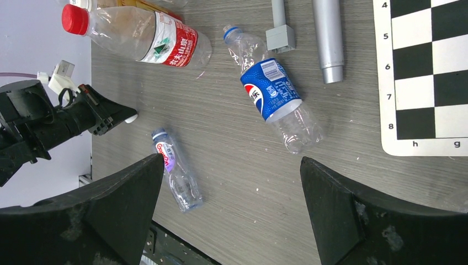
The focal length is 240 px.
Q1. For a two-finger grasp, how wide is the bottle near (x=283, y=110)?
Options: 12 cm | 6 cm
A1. 6 cm

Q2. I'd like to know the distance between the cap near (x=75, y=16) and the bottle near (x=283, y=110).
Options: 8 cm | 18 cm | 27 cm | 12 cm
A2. 27 cm

